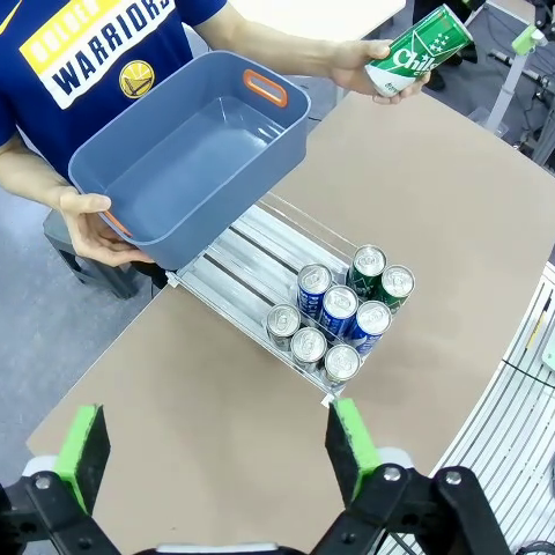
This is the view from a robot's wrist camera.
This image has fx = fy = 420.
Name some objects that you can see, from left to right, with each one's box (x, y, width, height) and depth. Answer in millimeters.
- gray stool: [43, 210, 96, 89]; 1683 mm
- metal wire rack: [170, 206, 178, 196]; 779 mm
- silver soda can: [266, 304, 35, 46]; 609 mm
- silver soda can: [290, 327, 37, 45]; 588 mm
- blue soda can: [297, 264, 35, 57]; 607 mm
- blue soda can: [319, 286, 39, 55]; 582 mm
- silver soda can: [323, 345, 38, 46]; 570 mm
- blue soda can: [346, 301, 46, 55]; 567 mm

